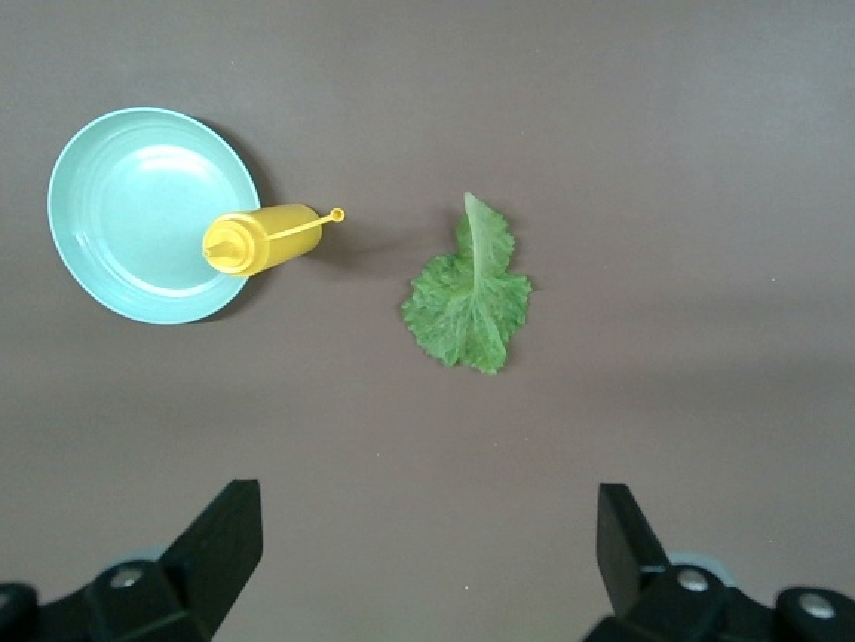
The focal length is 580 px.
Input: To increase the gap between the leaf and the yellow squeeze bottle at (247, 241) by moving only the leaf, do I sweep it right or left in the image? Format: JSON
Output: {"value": "right"}
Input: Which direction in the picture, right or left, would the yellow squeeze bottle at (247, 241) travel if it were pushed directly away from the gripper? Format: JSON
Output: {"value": "left"}
